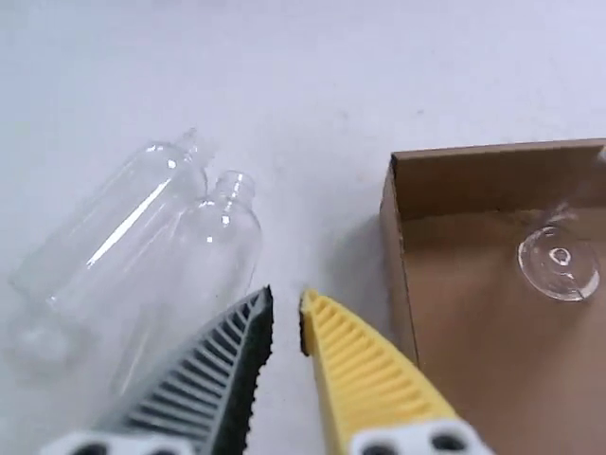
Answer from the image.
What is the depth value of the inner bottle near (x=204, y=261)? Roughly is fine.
24 centimetres
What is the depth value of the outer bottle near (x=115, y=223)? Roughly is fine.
25 centimetres
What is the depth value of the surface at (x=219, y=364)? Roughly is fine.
10 centimetres
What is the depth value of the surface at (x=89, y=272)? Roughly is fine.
24 centimetres
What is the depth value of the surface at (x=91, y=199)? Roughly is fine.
26 centimetres
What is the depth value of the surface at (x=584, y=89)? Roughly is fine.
26 centimetres
